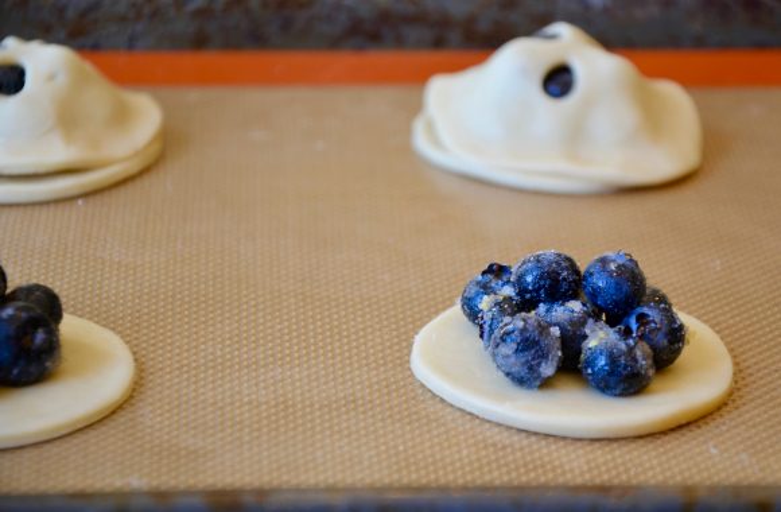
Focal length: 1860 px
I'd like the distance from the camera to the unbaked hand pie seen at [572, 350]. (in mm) The unbaked hand pie seen at [572, 350] has a depth from the camera of 404 mm.
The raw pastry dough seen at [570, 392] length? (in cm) A ruler laid along the raw pastry dough seen at [570, 392] would read about 6.9 cm.
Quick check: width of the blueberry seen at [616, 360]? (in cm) A grasp on the blueberry seen at [616, 360] requires a jaw opening of about 1.7 cm.
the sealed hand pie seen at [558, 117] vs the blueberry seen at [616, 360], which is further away Looking at the sealed hand pie seen at [558, 117] and the blueberry seen at [616, 360], the one further back is the sealed hand pie.
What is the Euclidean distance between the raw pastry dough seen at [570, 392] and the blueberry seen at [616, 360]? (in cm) The estimated distance from the blueberry seen at [616, 360] to the raw pastry dough seen at [570, 392] is 1.4 cm.
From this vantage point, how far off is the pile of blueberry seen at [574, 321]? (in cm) The pile of blueberry seen at [574, 321] lies at roughly 40.2 cm from the camera.
